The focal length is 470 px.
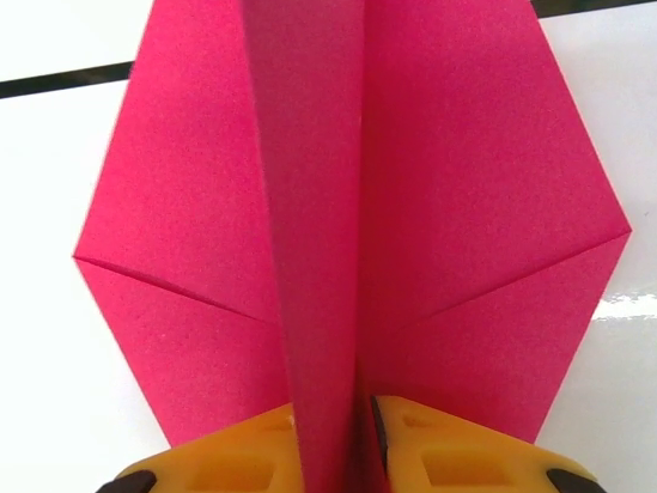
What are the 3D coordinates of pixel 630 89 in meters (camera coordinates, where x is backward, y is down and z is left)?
(-0.088, -0.030, -0.058)

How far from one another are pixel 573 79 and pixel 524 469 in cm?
7.2

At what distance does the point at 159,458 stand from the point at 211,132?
0.06m

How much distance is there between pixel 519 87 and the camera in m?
0.09

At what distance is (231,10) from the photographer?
3.67 inches

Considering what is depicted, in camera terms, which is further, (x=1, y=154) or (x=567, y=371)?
(x=1, y=154)

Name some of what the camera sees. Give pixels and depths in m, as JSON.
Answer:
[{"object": "folded magenta-pink paper plane", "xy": [458, 195], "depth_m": 0.088}]

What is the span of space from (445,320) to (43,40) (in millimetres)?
108

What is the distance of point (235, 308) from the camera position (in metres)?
0.09

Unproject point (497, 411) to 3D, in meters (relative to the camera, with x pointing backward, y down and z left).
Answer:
(-0.087, 0.031, -0.031)

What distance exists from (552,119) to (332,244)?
5.0 centimetres

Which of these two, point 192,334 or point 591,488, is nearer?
point 591,488

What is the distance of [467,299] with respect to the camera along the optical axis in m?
0.09

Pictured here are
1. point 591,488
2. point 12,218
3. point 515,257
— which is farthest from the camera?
point 12,218

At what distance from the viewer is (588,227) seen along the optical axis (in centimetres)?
8.5

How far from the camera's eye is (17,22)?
0.11 m

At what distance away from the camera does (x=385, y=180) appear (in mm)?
89

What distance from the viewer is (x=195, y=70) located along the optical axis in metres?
0.10
